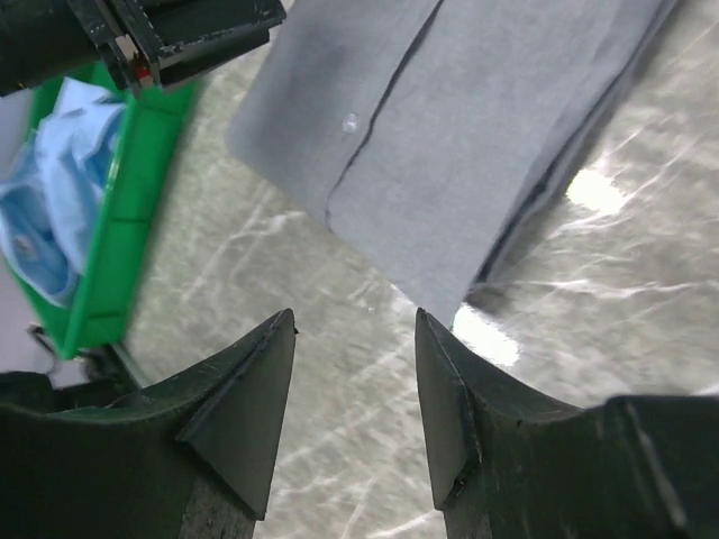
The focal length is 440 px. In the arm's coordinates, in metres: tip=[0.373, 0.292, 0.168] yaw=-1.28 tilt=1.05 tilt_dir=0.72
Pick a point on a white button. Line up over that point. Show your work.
White button: at (351, 122)
Where the gripper would land: (506, 302)
Gap right in the picture ≈ -0.081 m
Gap up in the picture ≈ 0.113 m
Picture right, in the arm's axes = (cos(yaw), sin(yaw)) = (cos(-1.28), sin(-1.28)) = (0.287, -0.958)
Picture up, in the arm's axes = (-sin(yaw), cos(yaw)) = (0.958, 0.287)
Move = gap right * picture right + gap up * picture up = -0.081 * (0.287, -0.958) + 0.113 * (0.958, 0.287) = (0.085, 0.110) m
Target = tip + move = (0.373, 0.292) + (0.085, 0.110) = (0.458, 0.402) m
Distance to move = sqrt(0.085^2 + 0.110^2) = 0.139 m
Lined up already (within 0.02 m)? 0.139 >= 0.02, so no
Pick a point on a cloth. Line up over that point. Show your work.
Cloth: at (420, 122)
Where the gripper would land: (506, 302)
Gap right in the picture ≈ -0.033 m
Gap up in the picture ≈ 0.105 m
Picture right, in the arm's axes = (cos(yaw), sin(yaw)) = (cos(-1.28), sin(-1.28)) = (0.287, -0.958)
Picture up, in the arm's axes = (-sin(yaw), cos(yaw)) = (0.958, 0.287)
Move = gap right * picture right + gap up * picture up = -0.033 * (0.287, -0.958) + 0.105 * (0.958, 0.287) = (0.091, 0.062) m
Target = tip + move = (0.373, 0.292) + (0.091, 0.062) = (0.464, 0.354) m
Distance to move = sqrt(0.091^2 + 0.062^2) = 0.110 m
Lined up already (within 0.02 m)? 0.110 >= 0.02, so no
